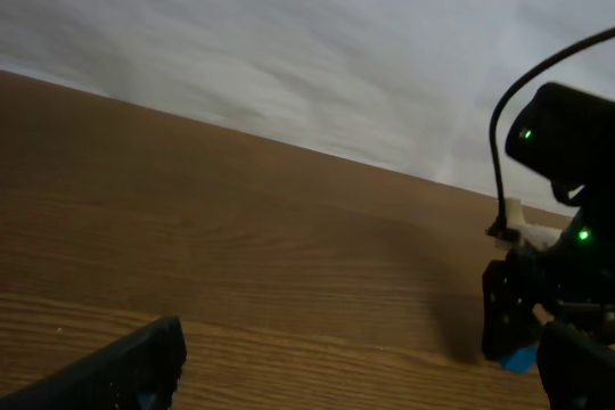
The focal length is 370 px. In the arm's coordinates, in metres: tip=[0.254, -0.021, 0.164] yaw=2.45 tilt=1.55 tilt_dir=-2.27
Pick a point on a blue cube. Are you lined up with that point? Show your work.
Blue cube: at (521, 359)
Going straight down, the gripper lands: below the picture
Offset right in the picture ≈ 0.194 m
Offset up in the picture ≈ 0.169 m
Picture right, in the arm's axes = (cos(yaw), sin(yaw)) = (cos(2.45), sin(2.45)) = (-0.770, 0.638)
Picture up, in the arm's axes = (-sin(yaw), cos(yaw)) = (-0.638, -0.770)
Move = offset right × picture right + offset up × picture up = 0.194 × (-0.770, 0.638) + 0.169 × (-0.638, -0.770) = (-0.257, -0.006) m
New position = tip + move = (0.254, -0.021) + (-0.257, -0.006) = (-0.003, -0.027) m
Distance to move = √((-0.257)² + (-0.006)²) = 0.257 m
Lined up (within 0.02 m)? 0.257 ≥ 0.02, so no
